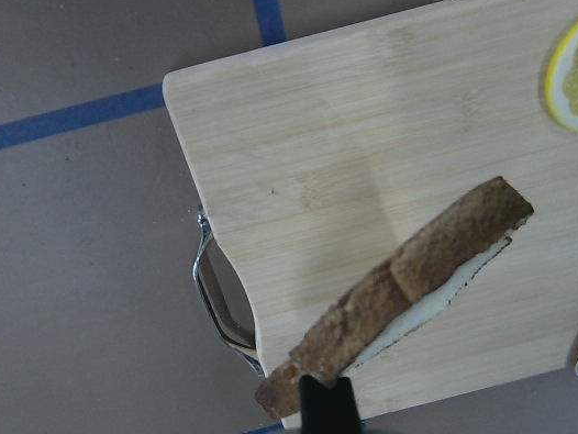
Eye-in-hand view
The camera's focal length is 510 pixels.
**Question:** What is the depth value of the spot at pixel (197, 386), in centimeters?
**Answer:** 31.0cm

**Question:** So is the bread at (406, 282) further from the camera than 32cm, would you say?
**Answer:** No

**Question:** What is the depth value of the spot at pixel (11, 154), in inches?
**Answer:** 8.7in

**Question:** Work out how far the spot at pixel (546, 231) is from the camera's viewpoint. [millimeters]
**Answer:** 264mm

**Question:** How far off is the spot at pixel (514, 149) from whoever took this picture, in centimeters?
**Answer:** 23.5cm

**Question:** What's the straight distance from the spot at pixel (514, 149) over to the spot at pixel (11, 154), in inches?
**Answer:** 8.8in

